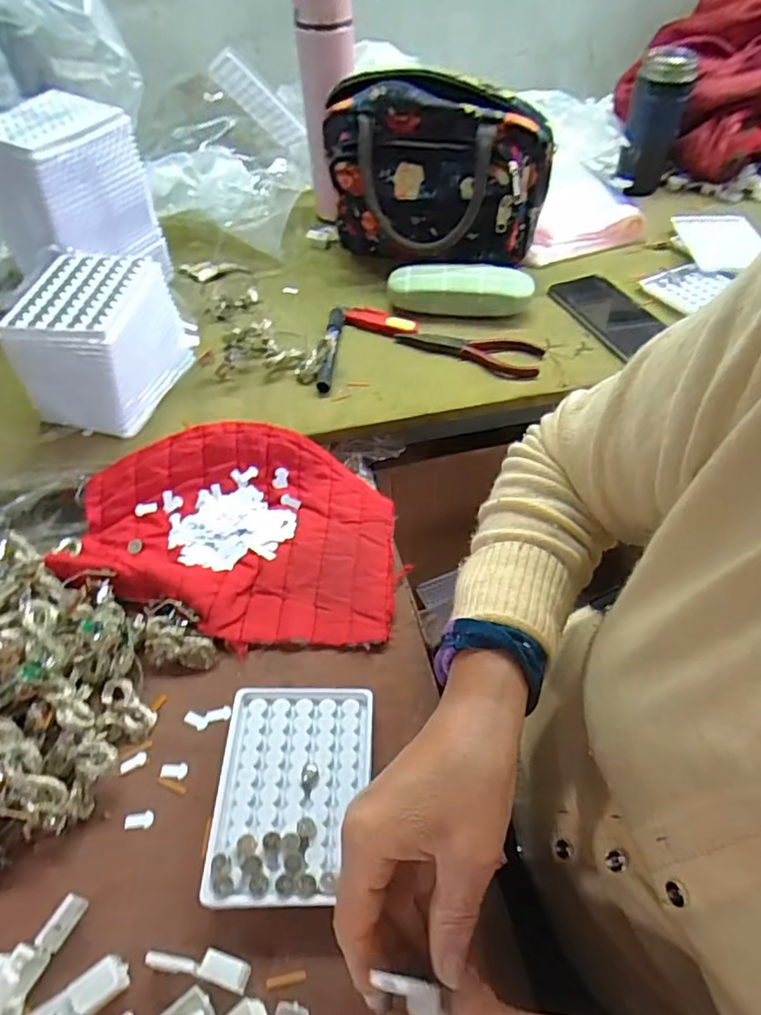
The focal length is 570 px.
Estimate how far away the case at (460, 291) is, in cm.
62.1
